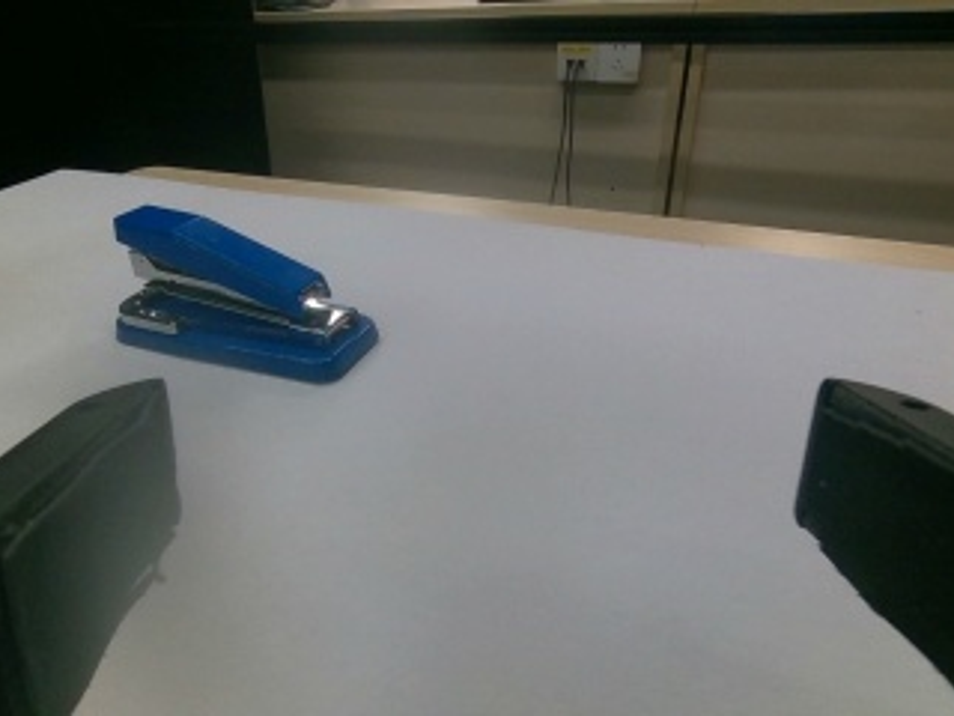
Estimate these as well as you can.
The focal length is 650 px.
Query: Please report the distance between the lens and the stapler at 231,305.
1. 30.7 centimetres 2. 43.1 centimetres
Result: 1. 30.7 centimetres
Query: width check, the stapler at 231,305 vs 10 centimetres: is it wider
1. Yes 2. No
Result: 2. No
